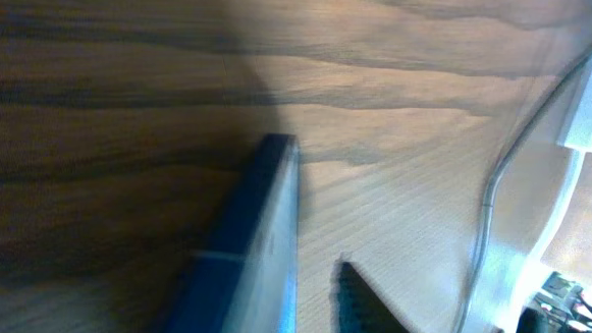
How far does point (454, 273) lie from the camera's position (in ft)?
0.81

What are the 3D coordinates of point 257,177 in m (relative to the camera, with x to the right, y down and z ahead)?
(-0.009, 0.003, 0.079)

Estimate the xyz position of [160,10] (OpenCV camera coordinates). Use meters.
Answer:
(-0.025, -0.029, 0.059)

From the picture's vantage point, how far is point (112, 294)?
0.238 feet

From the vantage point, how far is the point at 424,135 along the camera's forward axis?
0.469 feet

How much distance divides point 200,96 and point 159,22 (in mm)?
16

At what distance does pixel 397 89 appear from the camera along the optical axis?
0.385ft

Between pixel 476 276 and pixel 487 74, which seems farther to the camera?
pixel 476 276

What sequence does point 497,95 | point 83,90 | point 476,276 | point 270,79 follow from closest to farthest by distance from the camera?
point 83,90
point 270,79
point 497,95
point 476,276

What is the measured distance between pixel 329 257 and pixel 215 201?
0.199 ft

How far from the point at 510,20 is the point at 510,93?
0.05 metres

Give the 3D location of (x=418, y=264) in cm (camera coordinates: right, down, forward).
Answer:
(7.0, 5.6, 19.2)

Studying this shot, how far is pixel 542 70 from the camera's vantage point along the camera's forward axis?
221 millimetres

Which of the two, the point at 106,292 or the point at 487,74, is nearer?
the point at 106,292

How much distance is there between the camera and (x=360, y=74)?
102mm

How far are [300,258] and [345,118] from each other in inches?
1.95

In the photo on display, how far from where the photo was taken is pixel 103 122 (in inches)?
2.35

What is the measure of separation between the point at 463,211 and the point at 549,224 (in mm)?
311

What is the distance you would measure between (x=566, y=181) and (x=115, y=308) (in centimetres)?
46.3

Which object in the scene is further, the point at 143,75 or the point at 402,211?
the point at 402,211

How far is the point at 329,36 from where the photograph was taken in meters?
0.09

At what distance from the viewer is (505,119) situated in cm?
20.6

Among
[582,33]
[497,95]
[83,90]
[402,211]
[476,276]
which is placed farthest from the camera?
[476,276]
